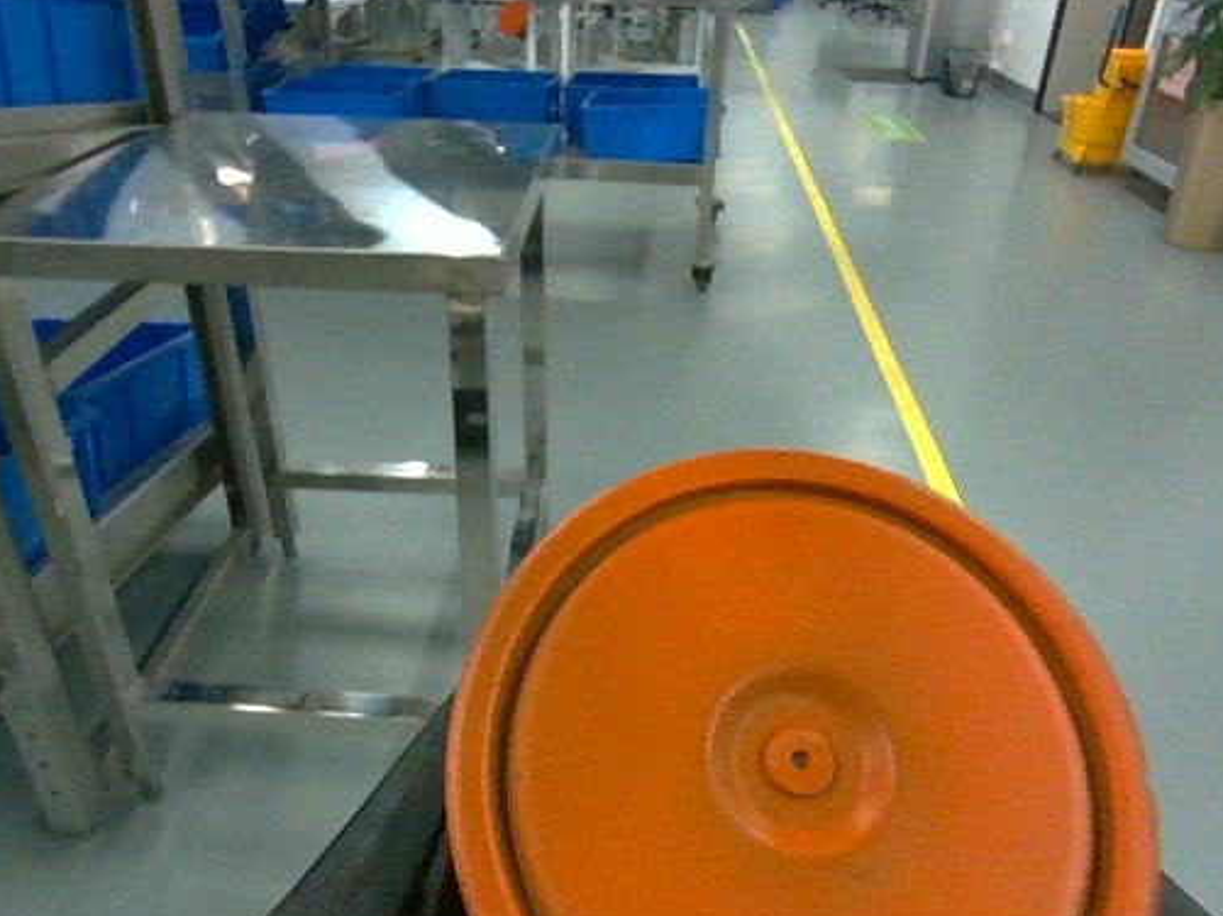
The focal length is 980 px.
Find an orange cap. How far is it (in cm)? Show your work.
Position in the image: (799, 782)
Edge pixels: (450, 748), (1141, 748)
Size in the image = 1141 - 450 = 691 px
Real size ≈ 4.7 cm
Depth = focal length · real size / size in the image = 980 · 4.7 / 691 = 6.7 cm
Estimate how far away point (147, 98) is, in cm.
136.1
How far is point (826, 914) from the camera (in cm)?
6.5
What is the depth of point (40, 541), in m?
1.235
